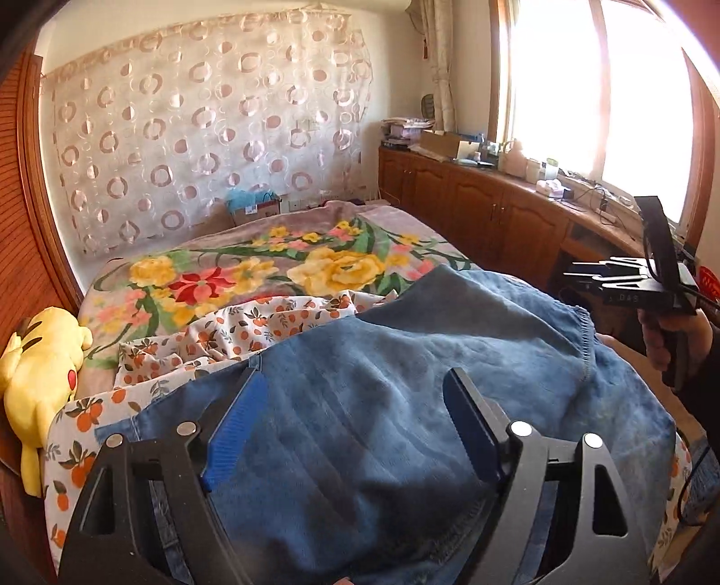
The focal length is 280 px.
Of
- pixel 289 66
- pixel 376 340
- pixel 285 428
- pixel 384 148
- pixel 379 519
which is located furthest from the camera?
pixel 384 148

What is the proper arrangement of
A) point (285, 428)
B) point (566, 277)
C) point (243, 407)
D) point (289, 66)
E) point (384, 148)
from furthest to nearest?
point (384, 148)
point (289, 66)
point (566, 277)
point (285, 428)
point (243, 407)

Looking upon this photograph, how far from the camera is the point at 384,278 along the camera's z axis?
0.85 meters

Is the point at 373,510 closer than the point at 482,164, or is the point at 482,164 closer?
the point at 373,510

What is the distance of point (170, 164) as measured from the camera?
4.259ft

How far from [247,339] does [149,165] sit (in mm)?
1522

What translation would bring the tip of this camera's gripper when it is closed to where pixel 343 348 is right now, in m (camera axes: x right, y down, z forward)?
(-0.007, 0.003, 0.085)

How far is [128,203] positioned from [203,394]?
1.85 metres

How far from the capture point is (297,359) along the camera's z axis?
0.21 meters

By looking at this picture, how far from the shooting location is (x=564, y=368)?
0.594 feet

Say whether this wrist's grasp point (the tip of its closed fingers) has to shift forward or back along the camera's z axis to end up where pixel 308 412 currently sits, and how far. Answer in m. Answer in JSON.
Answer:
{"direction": "forward", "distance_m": 0.040}

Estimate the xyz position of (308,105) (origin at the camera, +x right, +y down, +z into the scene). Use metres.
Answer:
(-0.287, -1.282, 1.476)

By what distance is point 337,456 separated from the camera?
14.6 cm

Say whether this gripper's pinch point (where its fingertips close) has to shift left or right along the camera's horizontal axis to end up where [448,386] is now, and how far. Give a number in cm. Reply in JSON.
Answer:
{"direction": "right", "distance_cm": 3.8}

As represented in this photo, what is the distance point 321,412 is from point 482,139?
6.121ft

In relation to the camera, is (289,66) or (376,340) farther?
(289,66)

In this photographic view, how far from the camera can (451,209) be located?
4.928 feet

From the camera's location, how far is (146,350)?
0.50 m

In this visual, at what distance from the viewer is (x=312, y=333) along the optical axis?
23.8 centimetres

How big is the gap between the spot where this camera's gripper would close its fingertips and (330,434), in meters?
0.06

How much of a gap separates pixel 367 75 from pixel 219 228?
1511 mm

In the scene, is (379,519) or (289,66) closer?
(379,519)

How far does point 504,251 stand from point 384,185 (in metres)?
1.06

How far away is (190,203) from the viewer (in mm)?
1497

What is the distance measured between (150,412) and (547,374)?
1.055ft

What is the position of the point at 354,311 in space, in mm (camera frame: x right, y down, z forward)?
(5, 25, 628)

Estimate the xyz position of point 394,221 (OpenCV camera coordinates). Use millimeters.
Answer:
(196, -365, 1224)
